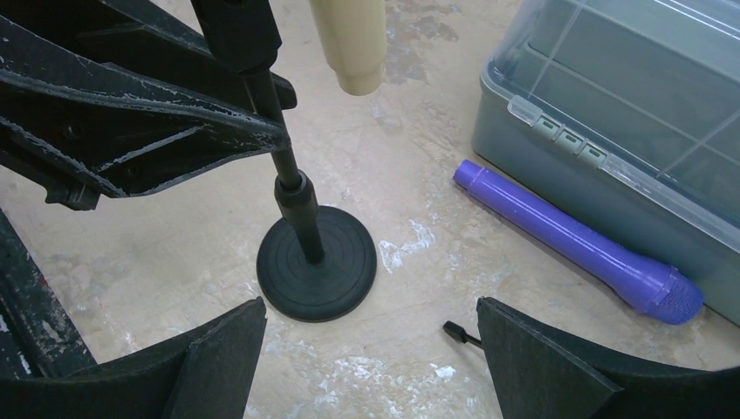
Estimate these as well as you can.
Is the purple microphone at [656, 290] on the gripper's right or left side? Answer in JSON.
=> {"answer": "right"}
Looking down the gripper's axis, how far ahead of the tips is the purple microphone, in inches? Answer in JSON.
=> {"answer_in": 3.9}
